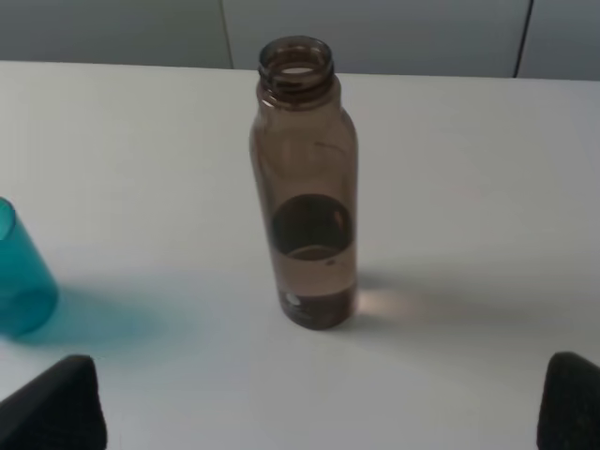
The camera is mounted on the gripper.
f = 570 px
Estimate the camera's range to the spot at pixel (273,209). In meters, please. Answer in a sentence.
By my estimate, the spot at pixel (273,209) is 0.358 m from the camera.
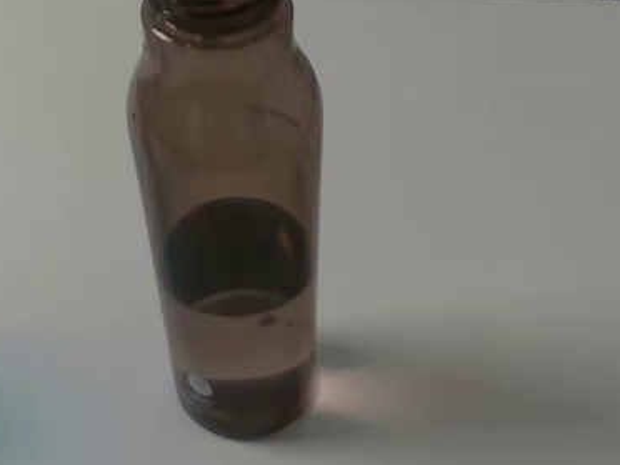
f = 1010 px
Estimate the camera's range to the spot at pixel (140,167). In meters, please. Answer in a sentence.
By my estimate, the spot at pixel (140,167) is 0.343 m from the camera.
